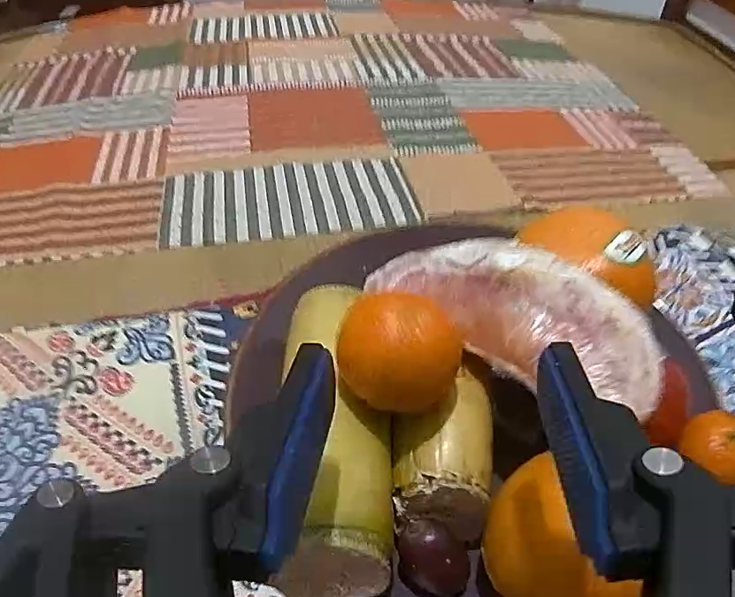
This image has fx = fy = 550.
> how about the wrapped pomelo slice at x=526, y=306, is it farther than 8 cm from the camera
Yes
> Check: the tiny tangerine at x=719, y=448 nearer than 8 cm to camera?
No
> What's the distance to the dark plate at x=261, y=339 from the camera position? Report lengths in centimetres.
21.3 cm
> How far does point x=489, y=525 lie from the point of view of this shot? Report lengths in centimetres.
14.8 cm
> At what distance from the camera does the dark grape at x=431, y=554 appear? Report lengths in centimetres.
14.9 cm
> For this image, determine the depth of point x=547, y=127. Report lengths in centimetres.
76.5 cm
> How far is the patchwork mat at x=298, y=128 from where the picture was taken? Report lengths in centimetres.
70.8 cm
